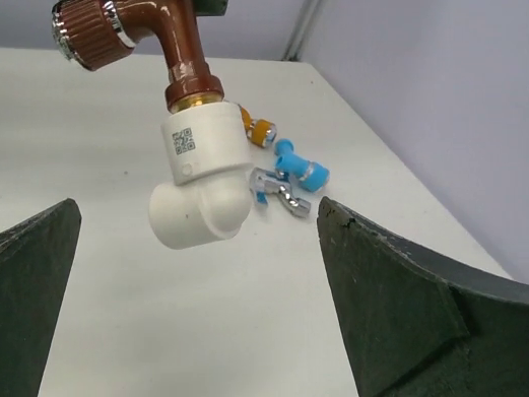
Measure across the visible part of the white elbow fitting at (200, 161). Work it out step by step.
Actual span ≈ 6.0 cm
Endpoints: (199, 243), (202, 104)
Span in the image = sqrt((202 - 199)^2 + (243 - 104)^2) = 139 px
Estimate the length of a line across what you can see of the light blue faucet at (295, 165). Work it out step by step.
Actual span ≈ 8.9 cm
Endpoints: (275, 149), (323, 186)
Span in the image = sqrt((323 - 275)^2 + (186 - 149)^2) = 61 px
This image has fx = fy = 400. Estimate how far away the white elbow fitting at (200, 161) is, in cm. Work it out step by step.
Distance = focal length * actual span / span in the image = 400 * 6.0 / 139 = 17.3 cm
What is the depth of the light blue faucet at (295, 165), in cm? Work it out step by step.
Distance = focal length * actual span / span in the image = 400 * 8.9 / 61 = 58.4 cm
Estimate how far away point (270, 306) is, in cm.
41.4
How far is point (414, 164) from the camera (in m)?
0.680
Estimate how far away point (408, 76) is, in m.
0.678
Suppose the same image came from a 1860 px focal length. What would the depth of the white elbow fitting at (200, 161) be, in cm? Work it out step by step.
Distance = focal length * actual span / span in the image = 1860 * 6.0 / 139 = 80.3 cm
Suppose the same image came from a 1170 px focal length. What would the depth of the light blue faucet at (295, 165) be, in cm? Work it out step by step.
Distance = focal length * actual span / span in the image = 1170 * 8.9 / 61 = 170.7 cm
